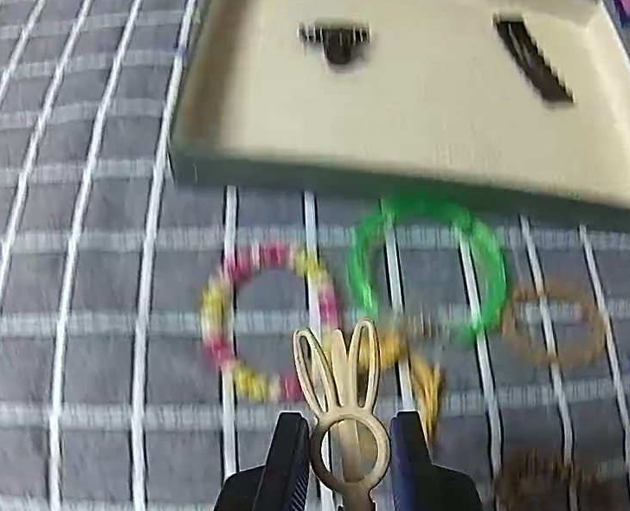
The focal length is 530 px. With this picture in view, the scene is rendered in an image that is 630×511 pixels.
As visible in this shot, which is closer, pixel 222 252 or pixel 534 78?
pixel 222 252

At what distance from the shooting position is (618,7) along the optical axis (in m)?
0.408

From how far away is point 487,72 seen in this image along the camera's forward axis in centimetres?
32.6

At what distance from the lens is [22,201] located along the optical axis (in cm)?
25.3

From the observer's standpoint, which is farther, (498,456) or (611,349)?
(611,349)

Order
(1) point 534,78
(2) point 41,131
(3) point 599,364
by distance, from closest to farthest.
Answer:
(3) point 599,364, (2) point 41,131, (1) point 534,78

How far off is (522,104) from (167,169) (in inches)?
8.72

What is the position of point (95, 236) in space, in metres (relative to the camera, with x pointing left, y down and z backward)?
(0.109, -0.011, -0.249)

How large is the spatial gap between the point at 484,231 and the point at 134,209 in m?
0.177

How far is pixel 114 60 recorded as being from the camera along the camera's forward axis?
0.999 ft

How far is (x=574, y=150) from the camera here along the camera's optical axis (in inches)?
12.03

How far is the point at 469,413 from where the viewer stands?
8.92 inches

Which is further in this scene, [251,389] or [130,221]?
[130,221]

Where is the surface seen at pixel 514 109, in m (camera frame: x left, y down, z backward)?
(-0.125, -0.095, -0.314)

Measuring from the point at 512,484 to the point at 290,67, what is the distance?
25.7 cm

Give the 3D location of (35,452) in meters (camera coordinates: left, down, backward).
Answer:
(0.124, 0.084, -0.200)

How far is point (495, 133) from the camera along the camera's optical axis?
302mm

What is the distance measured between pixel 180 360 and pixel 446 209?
0.149 m

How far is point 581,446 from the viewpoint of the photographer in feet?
0.732

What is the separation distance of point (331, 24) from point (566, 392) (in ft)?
0.819

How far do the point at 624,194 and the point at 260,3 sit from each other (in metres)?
0.271

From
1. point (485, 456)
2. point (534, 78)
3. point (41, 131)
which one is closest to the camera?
point (485, 456)

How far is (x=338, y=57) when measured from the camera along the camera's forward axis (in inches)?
12.02
